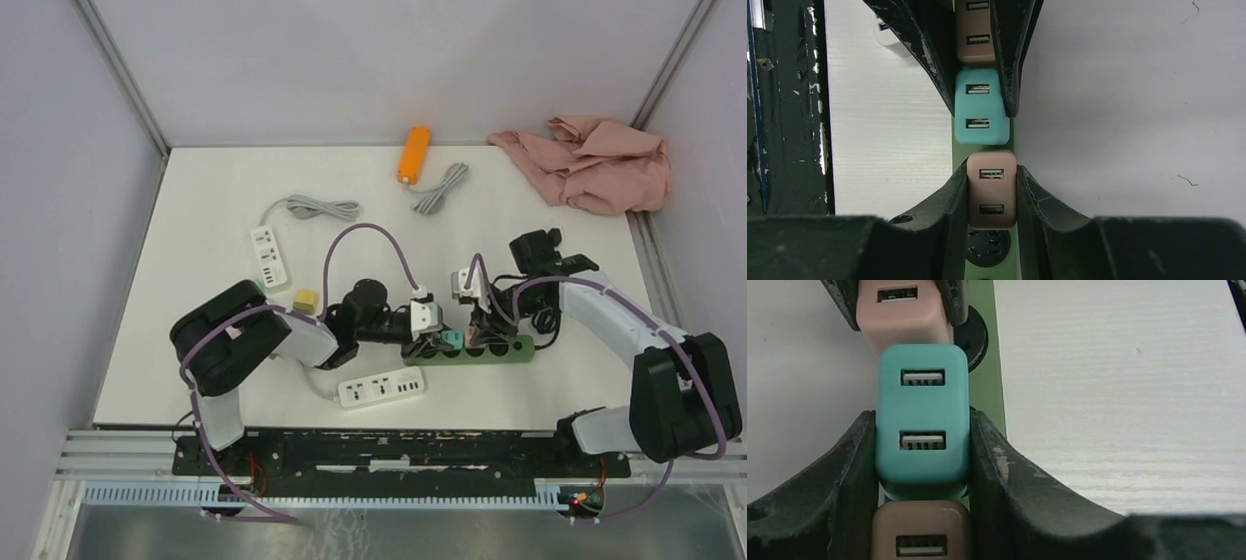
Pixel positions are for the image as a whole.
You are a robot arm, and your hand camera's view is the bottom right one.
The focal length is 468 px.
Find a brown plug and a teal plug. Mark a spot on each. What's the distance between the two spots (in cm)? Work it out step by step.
Brown plug: pixel (921, 556), depth ≈ 11.2 cm
Teal plug: pixel (923, 427), depth ≈ 12.5 cm
Offset across the image ≈ 2.9 cm
Depth offset = 12.5 - 11.2 = 1.3 cm
Straight-line distance = √(offset across the image² + depth offset²) = √(2.9² + 1.3²) = 3.2 cm
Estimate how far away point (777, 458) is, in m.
0.208
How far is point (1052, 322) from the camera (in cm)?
23.1
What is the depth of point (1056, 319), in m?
0.232
